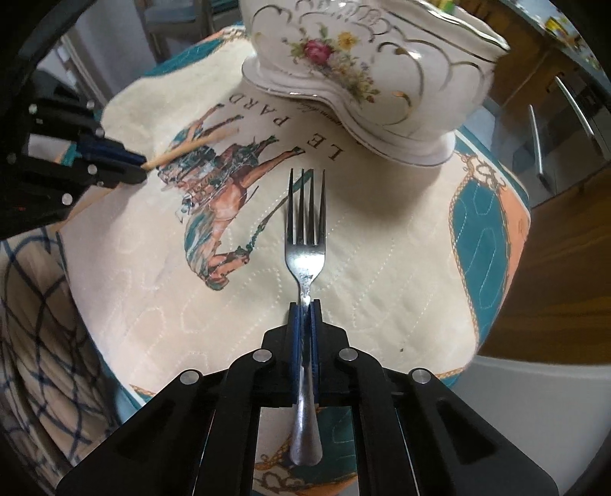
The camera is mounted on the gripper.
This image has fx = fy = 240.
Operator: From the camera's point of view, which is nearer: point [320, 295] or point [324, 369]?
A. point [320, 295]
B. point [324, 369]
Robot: B.
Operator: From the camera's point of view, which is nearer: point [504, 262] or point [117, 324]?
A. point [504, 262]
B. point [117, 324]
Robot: B.
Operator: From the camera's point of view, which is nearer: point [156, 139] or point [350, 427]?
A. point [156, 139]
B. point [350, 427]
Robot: B.
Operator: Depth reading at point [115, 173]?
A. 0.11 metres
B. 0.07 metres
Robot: A.
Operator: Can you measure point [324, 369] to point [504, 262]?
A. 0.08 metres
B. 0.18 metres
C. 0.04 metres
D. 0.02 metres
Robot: B.
